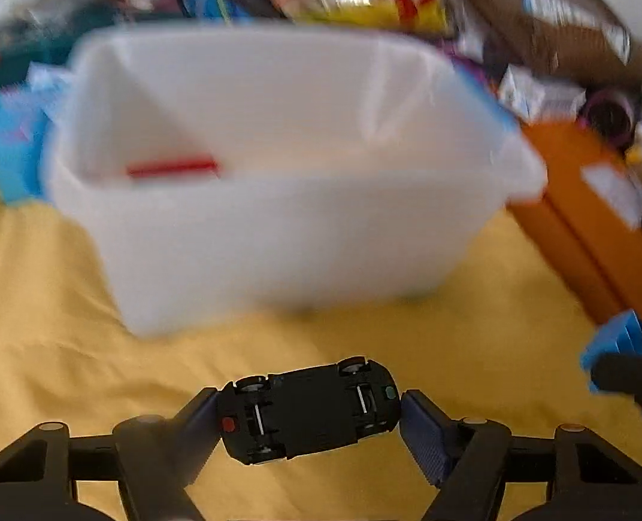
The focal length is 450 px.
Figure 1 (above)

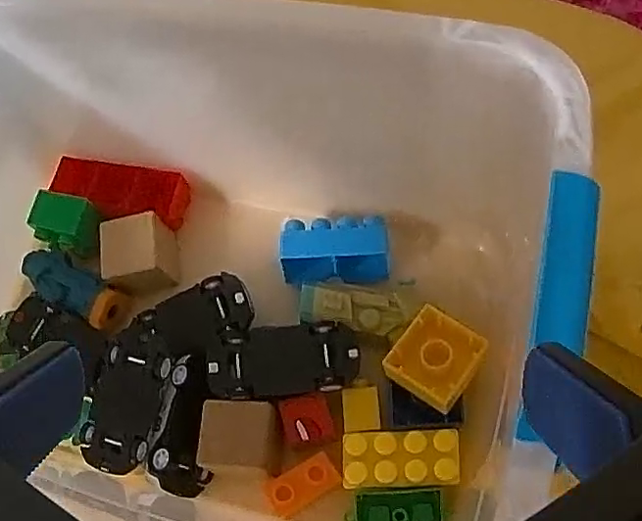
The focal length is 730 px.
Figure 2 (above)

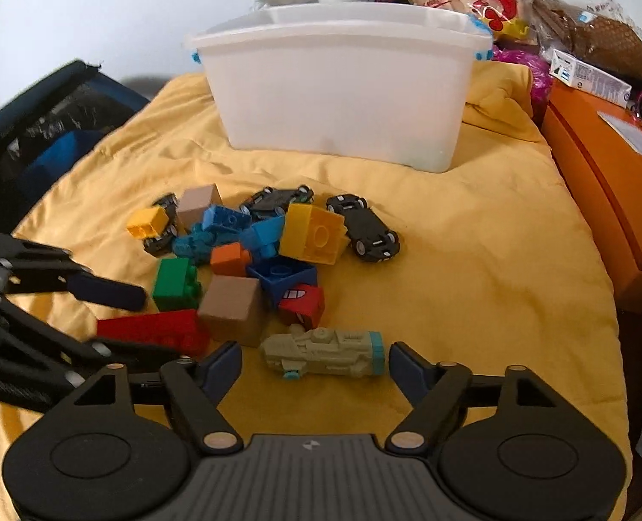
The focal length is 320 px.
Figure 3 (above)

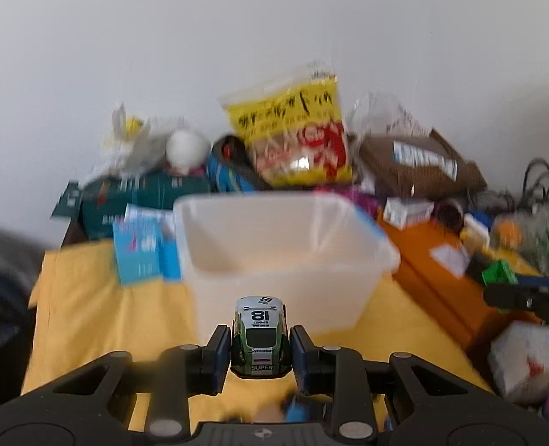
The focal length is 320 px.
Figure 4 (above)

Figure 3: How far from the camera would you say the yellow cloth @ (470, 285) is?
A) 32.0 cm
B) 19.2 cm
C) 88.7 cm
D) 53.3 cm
B)
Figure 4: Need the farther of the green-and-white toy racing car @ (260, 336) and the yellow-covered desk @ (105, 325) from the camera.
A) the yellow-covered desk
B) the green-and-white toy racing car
A)
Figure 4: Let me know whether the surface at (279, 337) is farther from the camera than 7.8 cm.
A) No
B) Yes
B)
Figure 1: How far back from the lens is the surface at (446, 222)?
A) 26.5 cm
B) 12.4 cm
A)
